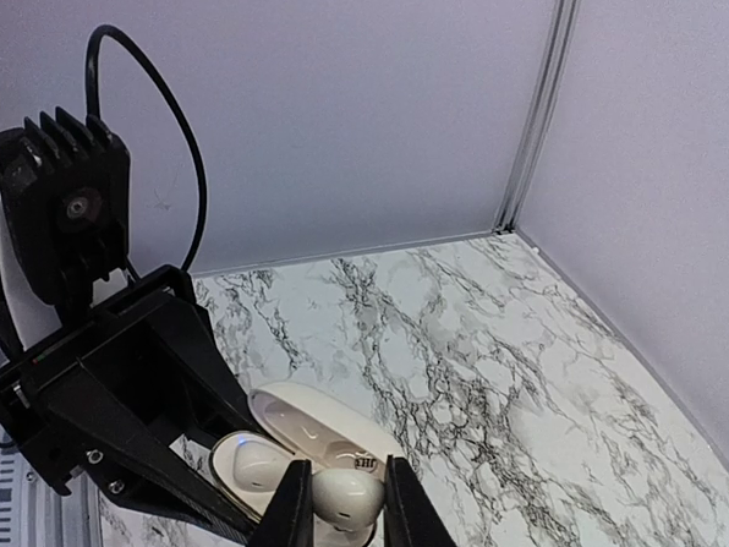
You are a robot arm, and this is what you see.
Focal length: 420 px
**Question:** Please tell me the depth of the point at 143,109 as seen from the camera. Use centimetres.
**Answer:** Around 44.9 cm.

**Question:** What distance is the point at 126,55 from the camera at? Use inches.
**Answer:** The depth is 15.6 in.

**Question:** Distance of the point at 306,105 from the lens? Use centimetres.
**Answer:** It's about 53.7 cm away.

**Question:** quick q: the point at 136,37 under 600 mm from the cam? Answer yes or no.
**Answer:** yes

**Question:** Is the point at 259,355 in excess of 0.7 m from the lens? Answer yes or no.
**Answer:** no

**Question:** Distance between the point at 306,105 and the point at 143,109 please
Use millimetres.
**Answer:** That's roughly 217 mm.

